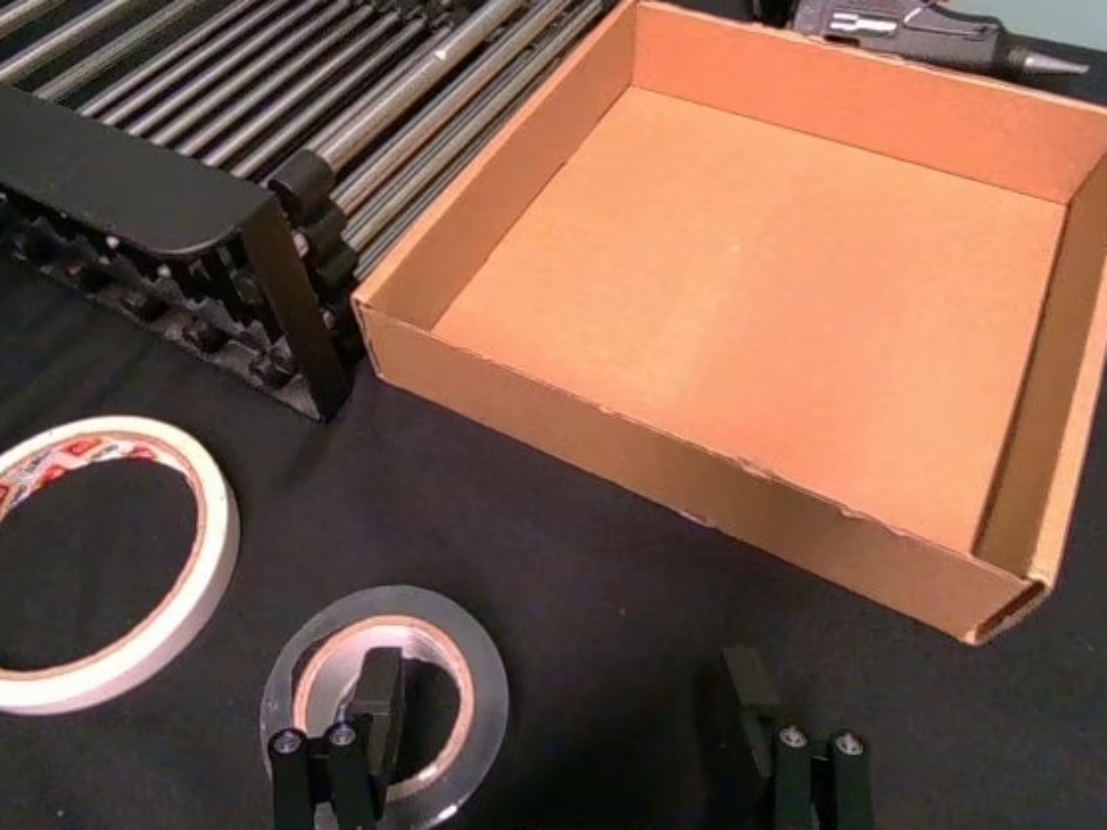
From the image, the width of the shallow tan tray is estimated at 20 cm.
